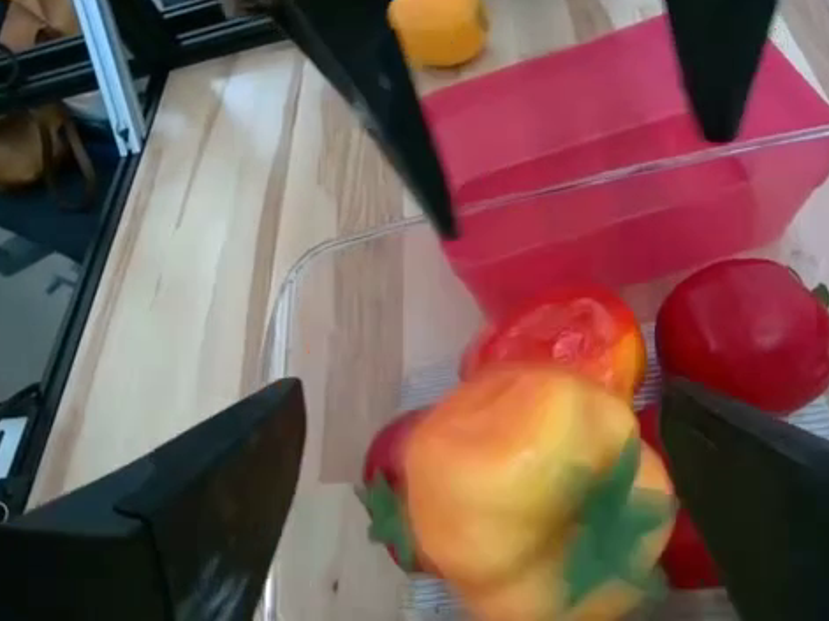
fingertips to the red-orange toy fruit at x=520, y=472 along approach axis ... 2.9 cm
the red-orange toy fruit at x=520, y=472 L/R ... right
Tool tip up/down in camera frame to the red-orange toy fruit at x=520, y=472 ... down
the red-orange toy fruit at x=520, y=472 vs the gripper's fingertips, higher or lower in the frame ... lower
